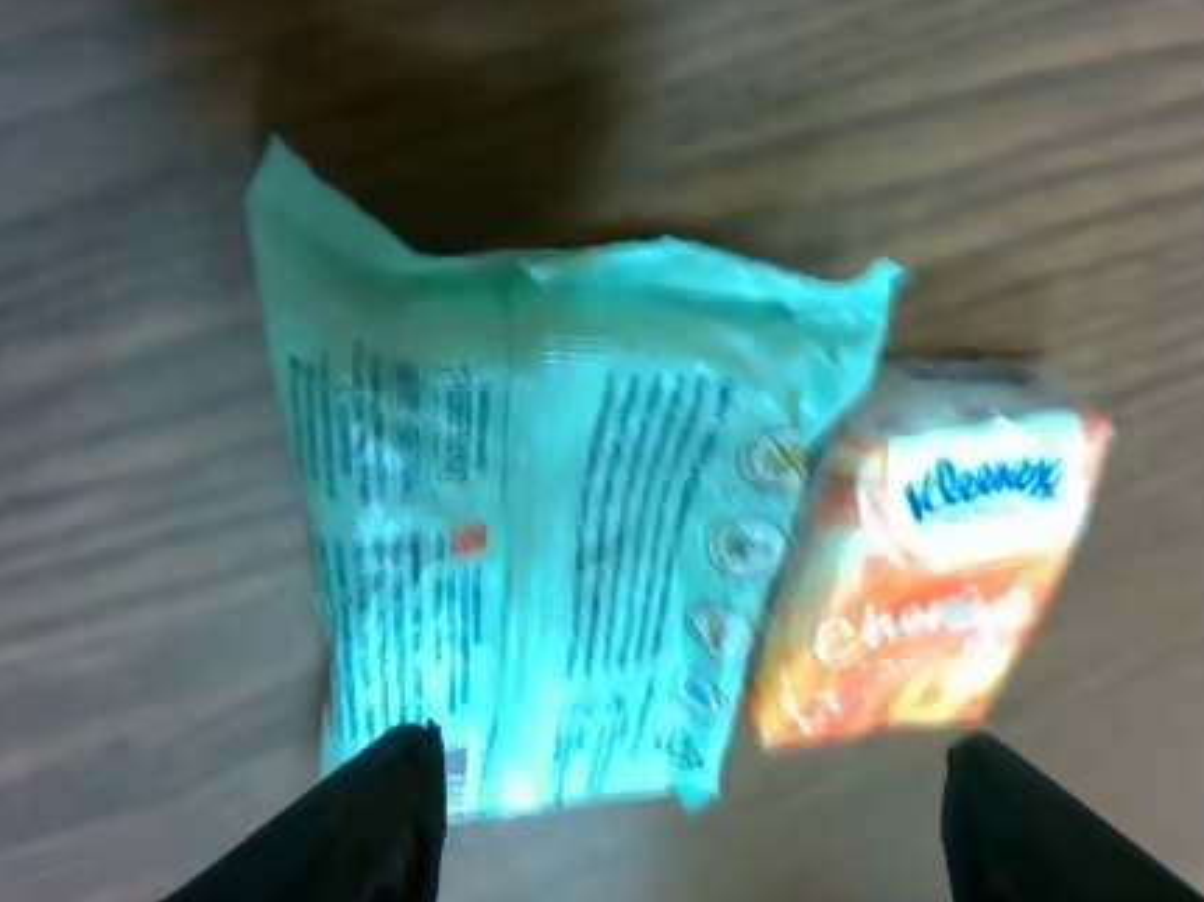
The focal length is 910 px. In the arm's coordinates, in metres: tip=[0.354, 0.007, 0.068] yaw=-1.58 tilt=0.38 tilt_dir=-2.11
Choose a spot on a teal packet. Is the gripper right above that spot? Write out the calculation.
Teal packet: pixel (526, 515)
Spot straight below the gripper: (603, 520)
Gap right in the picture ≈ -0.010 m
Gap up in the picture ≈ 0.004 m
Picture right, in the arm's axes = (cos(yaw), sin(yaw)) = (cos(-1.58), sin(-1.58)) = (-0.009, -1.000)
Picture up, in the arm's axes = (-sin(yaw), cos(yaw)) = (1.000, -0.009)
Move = gap right * picture right + gap up * picture up = -0.010 * (-0.009, -1.000) + 0.004 * (1.000, -0.009) = (0.004, 0.010) m
Target = tip + move = (0.354, 0.007) + (0.004, 0.010) = (0.358, 0.017) m
Length of the move = sqrt(0.004^2 + 0.010^2) = 0.011 m
Lined up (within 0.02 m)? 0.011 < 0.02, so yes
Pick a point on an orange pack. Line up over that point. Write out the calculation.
Orange pack: pixel (937, 593)
Spot straight below the gripper: (603, 520)
Gap right in the picture ≈ 0.057 m
Gap up in the picture ≈ -0.028 m
Picture right, in the arm's axes = (cos(yaw), sin(yaw)) = (cos(-1.58), sin(-1.58)) = (-0.009, -1.000)
Picture up, in the arm's axes = (-sin(yaw), cos(yaw)) = (1.000, -0.009)
Move = gap right * picture right + gap up * picture up = 0.057 * (-0.009, -1.000) + (-0.028) * (1.000, -0.009) = (-0.029, -0.057) m
Target = tip + move = (0.354, 0.007) + (-0.029, -0.057) = (0.325, -0.050) m
Length of the move = sqrt((-0.029)^2 + (-0.057)^2) = 0.064 m
Lined up already (within 0.02 m)? 0.064 >= 0.02, so no
